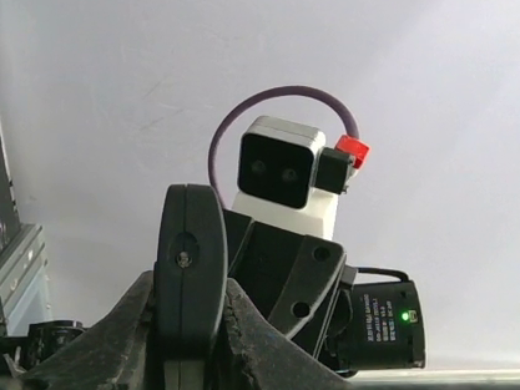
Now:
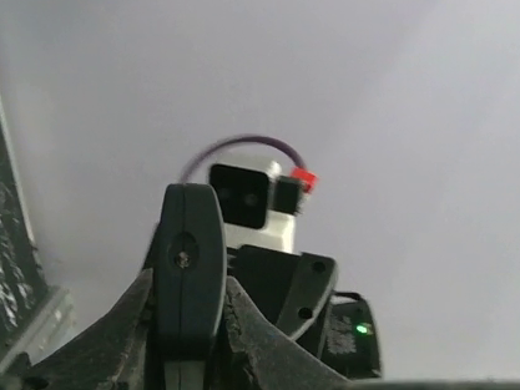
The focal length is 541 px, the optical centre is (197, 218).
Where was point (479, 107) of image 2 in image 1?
[484, 88]
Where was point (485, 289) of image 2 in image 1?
[457, 267]
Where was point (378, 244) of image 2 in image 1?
[362, 214]
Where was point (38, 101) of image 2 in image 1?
[25, 26]
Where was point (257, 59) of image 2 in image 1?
[266, 8]
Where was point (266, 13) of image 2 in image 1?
out of view
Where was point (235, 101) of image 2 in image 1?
[237, 51]
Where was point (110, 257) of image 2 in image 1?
[89, 199]
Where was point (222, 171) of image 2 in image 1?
moved
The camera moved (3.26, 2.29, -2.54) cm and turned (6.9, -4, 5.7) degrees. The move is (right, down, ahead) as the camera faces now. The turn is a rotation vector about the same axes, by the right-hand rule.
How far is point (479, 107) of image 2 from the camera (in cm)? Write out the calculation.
Match in image 1: (484, 88)
Lens distortion: small
With the camera's turn undone = (484, 88) rotated by (-6.9, 4, -5.7) degrees = (515, 122)
Disparity in x = 515 - 479 = 36 px
Pixels from centre = 515 - 197 = 318 px
Depth = (focal length * move right - pixels from centre * move ahead) / disparity = (541 * 3.26 - 318 * (-2.54)) / 36 = (1763.66 - (-807.72)) / 36 = 2571.38 / 36 = 71.4 cm
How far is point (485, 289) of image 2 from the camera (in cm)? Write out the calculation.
Match in image 1: (457, 267)
Lens distortion: small
With the camera's turn undone = (457, 267) rotated by (-6.9, 4, -5.7) degrees = (517, 307)
Disparity in x = 517 - 485 = 32 px
Pixels from centre = 517 - 197 = 320 px
Depth = (focal length * move right - pixels from centre * move ahead) / disparity = (541 * 3.26 - 320 * (-2.54)) / 32 = (1763.66 - (-812.8)) / 32 = 2576.46 / 32 = 80.5 cm
